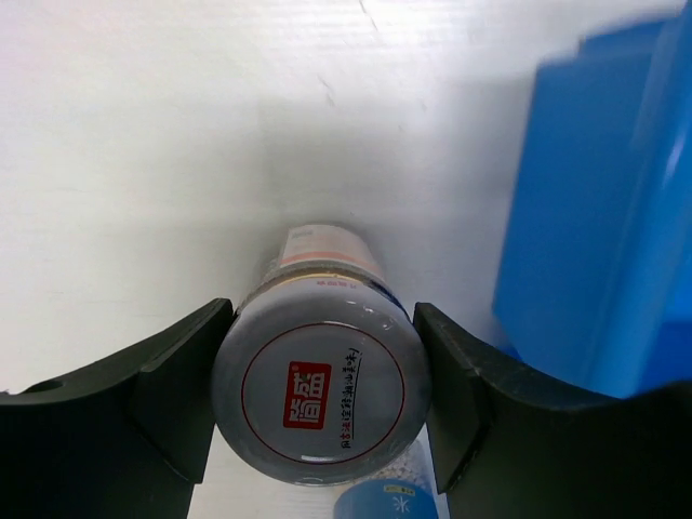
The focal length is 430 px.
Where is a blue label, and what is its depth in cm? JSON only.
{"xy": [381, 497], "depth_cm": 22.6}
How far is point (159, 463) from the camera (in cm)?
9.0
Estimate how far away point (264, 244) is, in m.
0.23
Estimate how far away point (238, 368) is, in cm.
10.8
